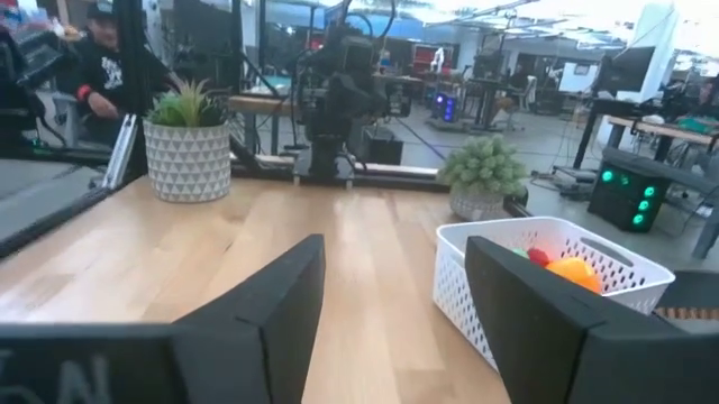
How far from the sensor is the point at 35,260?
41.2 centimetres

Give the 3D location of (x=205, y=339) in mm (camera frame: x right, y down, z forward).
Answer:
(-18, 17, 43)

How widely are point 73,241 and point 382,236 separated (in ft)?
1.354

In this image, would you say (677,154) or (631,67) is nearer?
(677,154)

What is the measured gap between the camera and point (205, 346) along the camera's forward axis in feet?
0.140

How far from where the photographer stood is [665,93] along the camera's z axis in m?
3.377

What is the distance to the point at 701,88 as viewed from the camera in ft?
10.602

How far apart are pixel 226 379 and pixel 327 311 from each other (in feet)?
1.154

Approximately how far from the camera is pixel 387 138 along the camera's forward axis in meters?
2.647

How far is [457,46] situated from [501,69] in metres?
0.635

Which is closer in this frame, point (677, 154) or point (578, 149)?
point (677, 154)

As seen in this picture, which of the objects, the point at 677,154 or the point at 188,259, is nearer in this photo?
the point at 188,259

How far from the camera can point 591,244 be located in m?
0.422

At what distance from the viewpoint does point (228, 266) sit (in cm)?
44.3

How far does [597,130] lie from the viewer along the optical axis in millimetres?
3962

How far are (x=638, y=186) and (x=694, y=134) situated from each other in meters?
0.505

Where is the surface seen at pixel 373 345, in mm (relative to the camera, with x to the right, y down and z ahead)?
(15, 139, 346)
